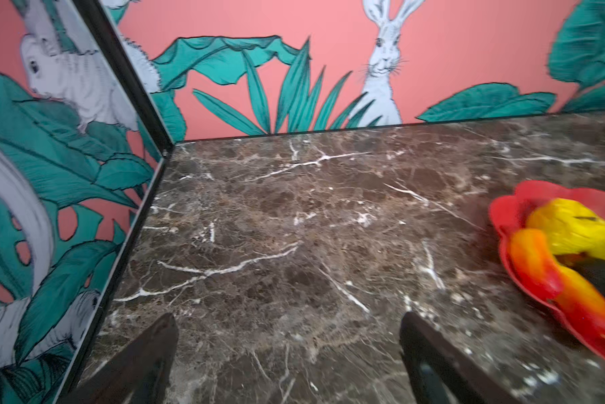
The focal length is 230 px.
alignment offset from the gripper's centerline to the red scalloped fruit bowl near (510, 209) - 34 centimeters to the right, 9 centimeters down.
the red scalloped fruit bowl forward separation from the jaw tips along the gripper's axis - 24 centimeters.
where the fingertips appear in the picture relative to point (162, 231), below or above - Below.
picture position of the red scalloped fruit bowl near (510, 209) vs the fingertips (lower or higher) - Higher.
